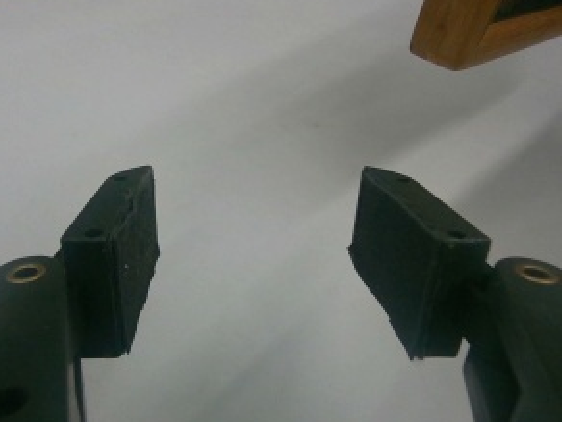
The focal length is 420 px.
Camera distance of the spot at (183, 108)? I need it in centimeters.
25.2

camera to the spot at (206, 29) distance pls
I need it in centimeters.
34.3

Between the spot at (360, 31) and the spot at (228, 228), which is at greater depth?
spot at (360, 31)

Estimate the extra distance from the camera to the spot at (68, 106) compared with the spot at (41, 166). I need it in centimeters.
4.1

How far is the spot at (183, 108) to the spot at (228, 228)? I need it in centimeters.
10.3

